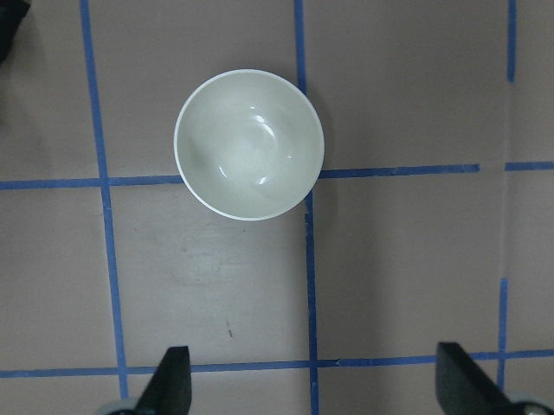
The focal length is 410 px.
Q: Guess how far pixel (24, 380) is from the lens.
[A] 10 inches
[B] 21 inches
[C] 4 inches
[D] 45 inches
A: B
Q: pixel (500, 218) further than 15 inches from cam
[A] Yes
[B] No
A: A
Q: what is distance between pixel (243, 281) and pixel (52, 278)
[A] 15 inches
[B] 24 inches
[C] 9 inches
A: C
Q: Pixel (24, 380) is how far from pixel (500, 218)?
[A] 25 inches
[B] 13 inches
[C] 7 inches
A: A
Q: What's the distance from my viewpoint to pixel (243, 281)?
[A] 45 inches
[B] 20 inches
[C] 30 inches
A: B
